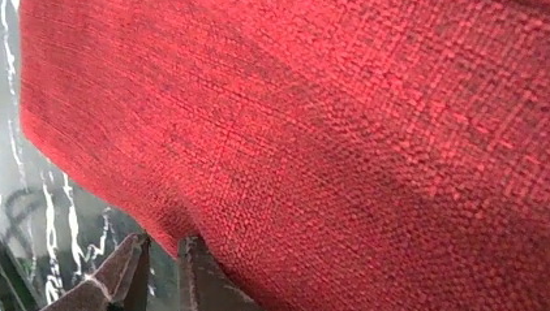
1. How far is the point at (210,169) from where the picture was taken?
12.7 centimeters.
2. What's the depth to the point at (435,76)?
8.0 centimeters.
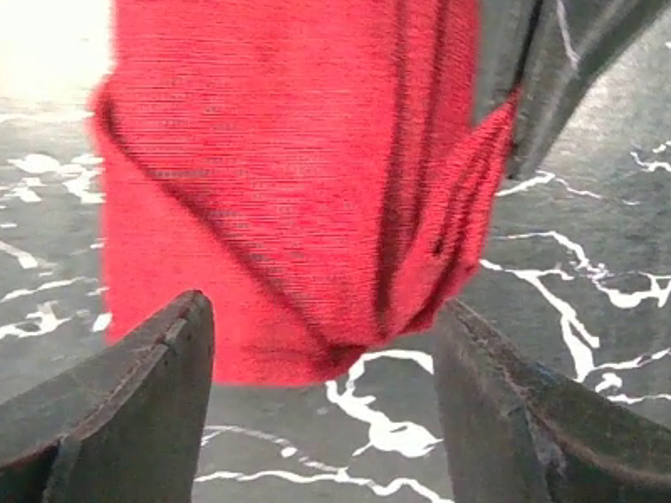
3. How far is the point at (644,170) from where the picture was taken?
22.7 centimeters.
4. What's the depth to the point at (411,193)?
22.3 centimeters.
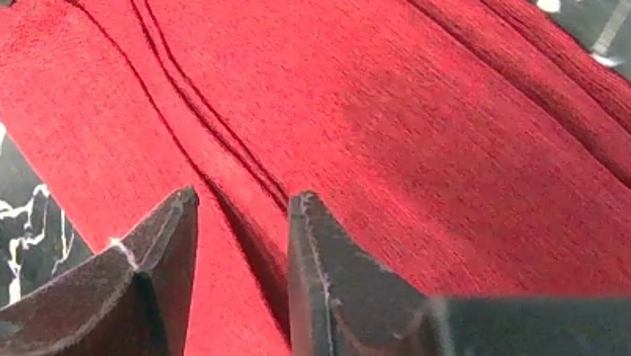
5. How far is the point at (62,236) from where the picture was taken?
30.5 centimeters.
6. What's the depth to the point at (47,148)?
26.2 centimeters.
